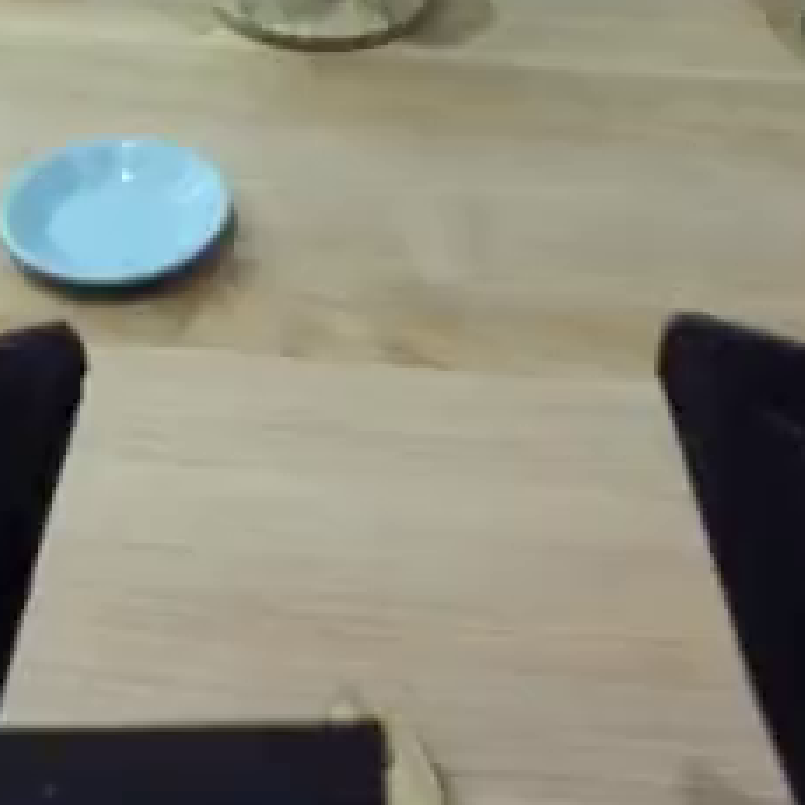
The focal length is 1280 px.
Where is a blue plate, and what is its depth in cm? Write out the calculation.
Location: (117, 204)
Edges: (1, 215), (229, 215)
Size in the image = 229 - 1 = 228 px
True size ≈ 7.8 cm
Distance from the camera = focal length · true size / size in the image = 1280 · 7.8 / 228 = 43.8 cm
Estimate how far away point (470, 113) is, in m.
0.508
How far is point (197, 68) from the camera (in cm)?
52.9
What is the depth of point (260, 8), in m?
0.554
